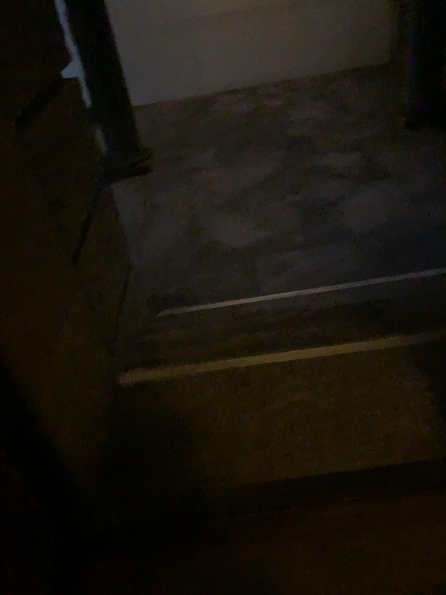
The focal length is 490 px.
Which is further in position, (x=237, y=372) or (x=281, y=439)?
(x=237, y=372)

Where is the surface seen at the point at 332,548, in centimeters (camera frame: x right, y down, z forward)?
(30, 71, 137)

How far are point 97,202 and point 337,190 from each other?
9.92 feet

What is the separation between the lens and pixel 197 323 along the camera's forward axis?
9.41ft

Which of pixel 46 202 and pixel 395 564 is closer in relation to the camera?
pixel 395 564

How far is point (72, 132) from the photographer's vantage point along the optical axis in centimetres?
208

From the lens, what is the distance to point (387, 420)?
164 centimetres

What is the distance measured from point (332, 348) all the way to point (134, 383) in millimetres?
800

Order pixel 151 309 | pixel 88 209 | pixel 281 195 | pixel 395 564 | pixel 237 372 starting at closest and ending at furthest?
pixel 395 564 → pixel 237 372 → pixel 88 209 → pixel 151 309 → pixel 281 195

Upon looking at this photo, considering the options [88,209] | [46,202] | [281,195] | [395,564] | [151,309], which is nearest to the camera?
[395,564]

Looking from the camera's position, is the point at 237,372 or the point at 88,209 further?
the point at 88,209

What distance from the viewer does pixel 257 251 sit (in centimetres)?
412

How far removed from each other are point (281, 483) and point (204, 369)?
609 mm

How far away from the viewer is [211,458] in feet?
5.33

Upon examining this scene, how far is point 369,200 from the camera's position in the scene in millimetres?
4547

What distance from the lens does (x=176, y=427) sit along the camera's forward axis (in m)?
1.75

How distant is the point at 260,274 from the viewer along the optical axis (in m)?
3.82

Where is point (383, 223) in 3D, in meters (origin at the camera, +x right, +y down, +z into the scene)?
(1.36, -0.57, 4.17)

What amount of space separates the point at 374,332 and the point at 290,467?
0.84 m

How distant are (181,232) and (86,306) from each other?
279 cm

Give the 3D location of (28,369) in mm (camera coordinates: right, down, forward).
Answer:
(-494, 200, 1260)

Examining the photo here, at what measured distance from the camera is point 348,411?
170 cm

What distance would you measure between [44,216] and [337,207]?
3.42m
